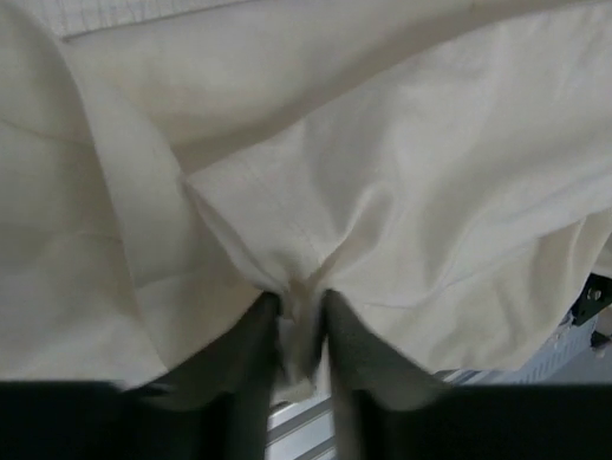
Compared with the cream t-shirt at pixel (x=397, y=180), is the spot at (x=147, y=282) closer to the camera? Yes
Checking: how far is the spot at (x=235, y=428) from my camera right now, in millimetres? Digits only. 54
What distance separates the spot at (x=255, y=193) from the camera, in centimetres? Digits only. 16.0
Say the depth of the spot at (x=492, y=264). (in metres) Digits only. 0.297
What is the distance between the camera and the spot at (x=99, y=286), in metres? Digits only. 0.166
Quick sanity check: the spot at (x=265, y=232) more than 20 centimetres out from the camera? No
